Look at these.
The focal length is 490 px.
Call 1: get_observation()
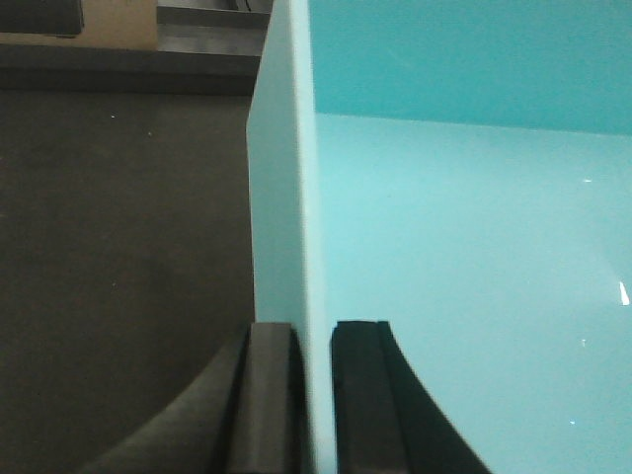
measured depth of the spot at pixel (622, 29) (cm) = 22.4
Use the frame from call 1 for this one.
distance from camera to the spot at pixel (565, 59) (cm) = 23.0
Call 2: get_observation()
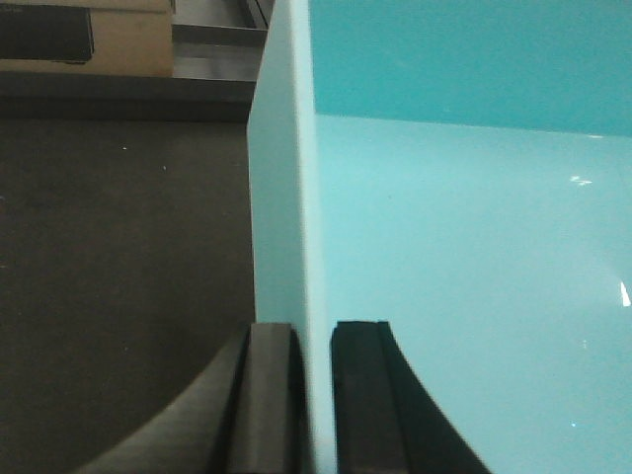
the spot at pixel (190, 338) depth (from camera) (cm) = 54.9
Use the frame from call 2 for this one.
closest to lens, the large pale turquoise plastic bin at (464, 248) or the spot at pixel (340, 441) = spot at pixel (340, 441)
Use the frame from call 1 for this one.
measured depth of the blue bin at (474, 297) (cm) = 22.3
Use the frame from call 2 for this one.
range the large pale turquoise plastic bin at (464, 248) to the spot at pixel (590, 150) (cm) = 9.7
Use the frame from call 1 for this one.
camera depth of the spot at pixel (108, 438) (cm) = 45.4
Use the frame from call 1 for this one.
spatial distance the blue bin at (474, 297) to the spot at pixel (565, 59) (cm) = 11.9
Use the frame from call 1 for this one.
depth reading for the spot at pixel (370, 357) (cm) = 9.2
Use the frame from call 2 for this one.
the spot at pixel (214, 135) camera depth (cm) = 80.7
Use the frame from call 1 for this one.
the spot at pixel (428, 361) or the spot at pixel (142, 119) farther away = spot at pixel (142, 119)
